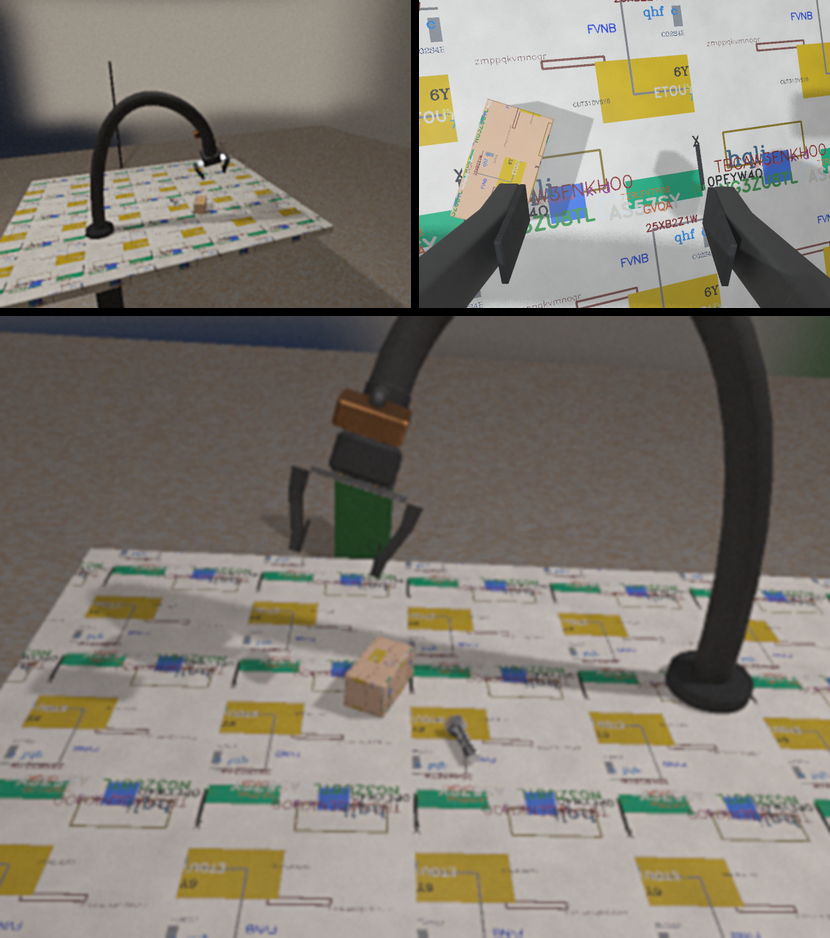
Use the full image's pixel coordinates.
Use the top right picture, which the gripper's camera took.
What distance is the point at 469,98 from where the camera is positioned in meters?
0.261

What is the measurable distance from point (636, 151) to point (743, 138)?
0.096 m

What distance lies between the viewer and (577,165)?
27.9 centimetres

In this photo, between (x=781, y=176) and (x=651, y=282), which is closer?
(x=651, y=282)

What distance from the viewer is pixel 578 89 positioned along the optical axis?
0.280 meters

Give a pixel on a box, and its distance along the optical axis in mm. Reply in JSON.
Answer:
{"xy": [501, 154], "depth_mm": 227}

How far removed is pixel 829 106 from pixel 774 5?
0.104m

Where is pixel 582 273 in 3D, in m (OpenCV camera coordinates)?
(-0.032, 0.092, 0.279)

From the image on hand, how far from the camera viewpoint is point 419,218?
252mm

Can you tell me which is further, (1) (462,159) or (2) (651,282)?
(2) (651,282)

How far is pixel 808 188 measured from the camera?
328mm

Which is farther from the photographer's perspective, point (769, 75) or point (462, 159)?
point (769, 75)

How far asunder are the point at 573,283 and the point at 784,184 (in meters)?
0.199

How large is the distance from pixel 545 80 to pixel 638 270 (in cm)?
16.5

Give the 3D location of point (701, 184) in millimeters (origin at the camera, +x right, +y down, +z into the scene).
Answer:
(64, 25, 303)

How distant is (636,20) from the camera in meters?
0.292

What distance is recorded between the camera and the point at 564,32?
27.8 cm

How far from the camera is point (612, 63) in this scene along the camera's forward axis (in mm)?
286
